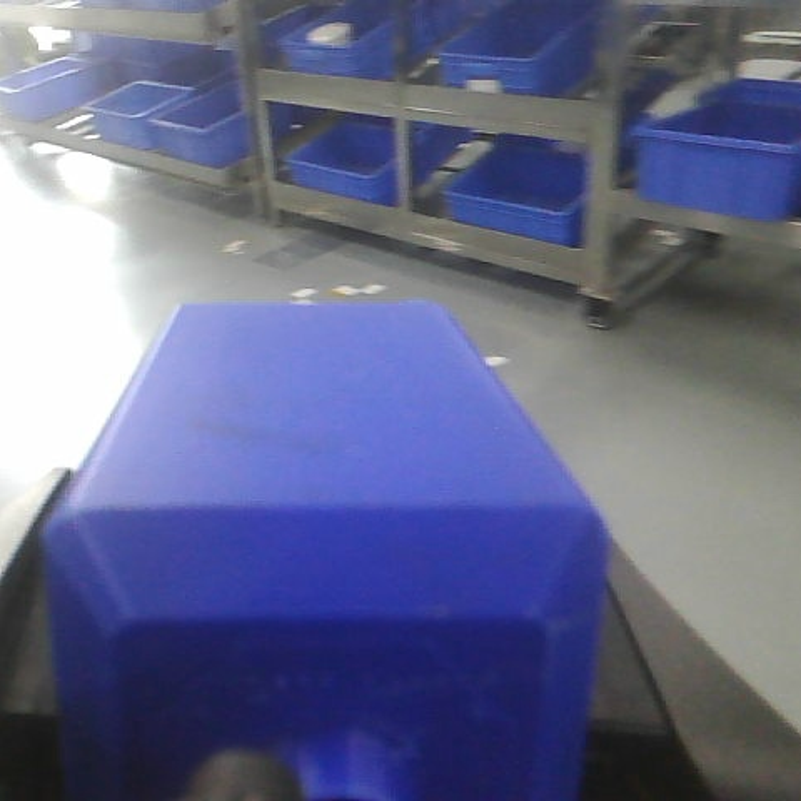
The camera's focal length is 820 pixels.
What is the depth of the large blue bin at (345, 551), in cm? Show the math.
Actual size ≈ 4.9 cm
Opposite edges: (45, 551), (604, 551)
Apparent size = 604 - 45 = 559 px
Depth = focal length * actual size / apparent size = 820 * 4.9 / 559 = 7.2 cm
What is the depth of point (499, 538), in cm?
7.1
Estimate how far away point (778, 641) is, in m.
1.340
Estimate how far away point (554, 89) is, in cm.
216.9
